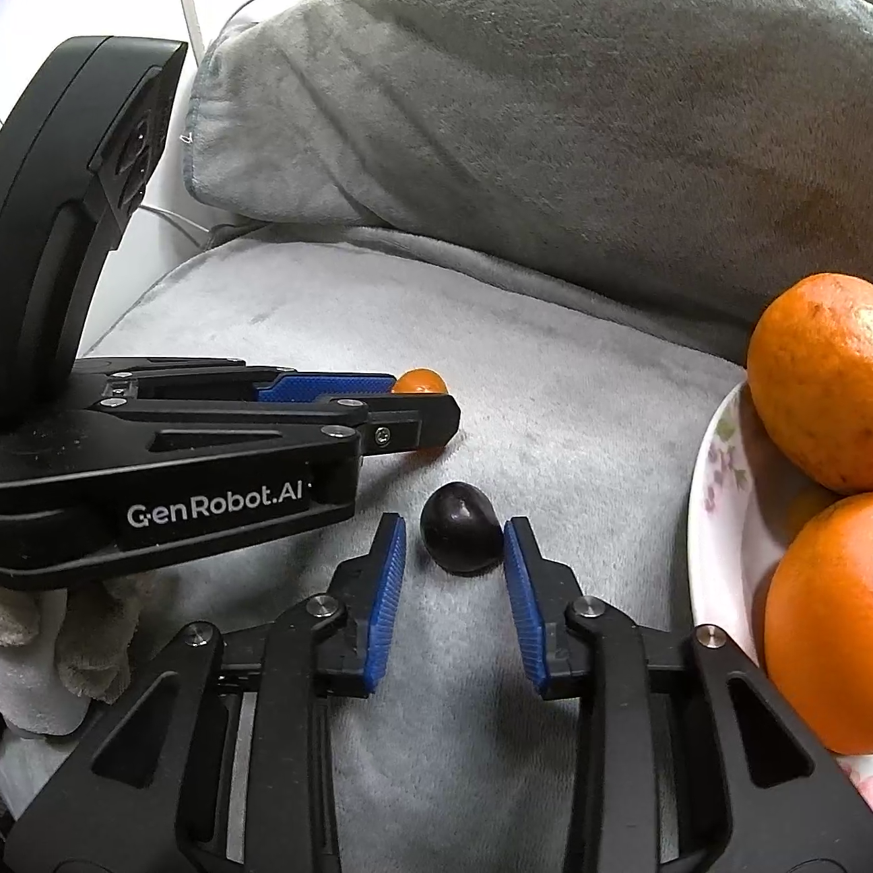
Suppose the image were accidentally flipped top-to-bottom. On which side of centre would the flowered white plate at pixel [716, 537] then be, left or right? right
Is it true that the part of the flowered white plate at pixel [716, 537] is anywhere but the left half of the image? yes
